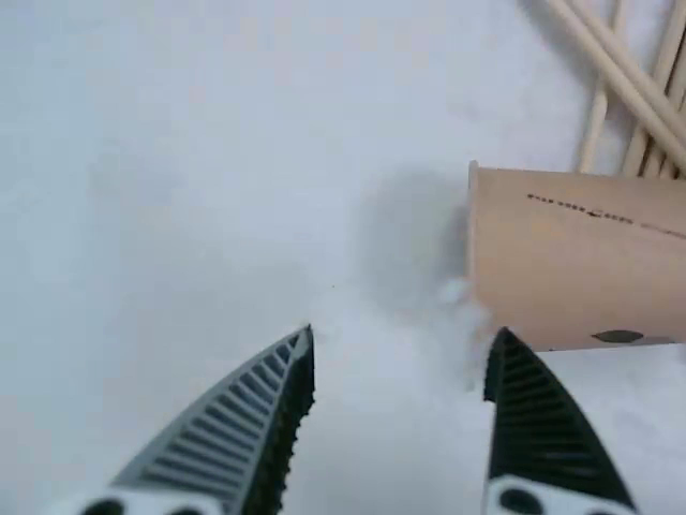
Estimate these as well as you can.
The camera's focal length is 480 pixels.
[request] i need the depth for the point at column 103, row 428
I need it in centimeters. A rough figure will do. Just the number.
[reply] 31
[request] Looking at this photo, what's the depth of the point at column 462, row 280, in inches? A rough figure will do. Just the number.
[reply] 9
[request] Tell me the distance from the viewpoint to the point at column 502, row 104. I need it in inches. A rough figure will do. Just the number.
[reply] 8
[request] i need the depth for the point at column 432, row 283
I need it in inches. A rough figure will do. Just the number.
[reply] 9
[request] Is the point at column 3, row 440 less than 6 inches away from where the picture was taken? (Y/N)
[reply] N
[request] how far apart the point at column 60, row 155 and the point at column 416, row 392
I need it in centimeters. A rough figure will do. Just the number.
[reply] 24
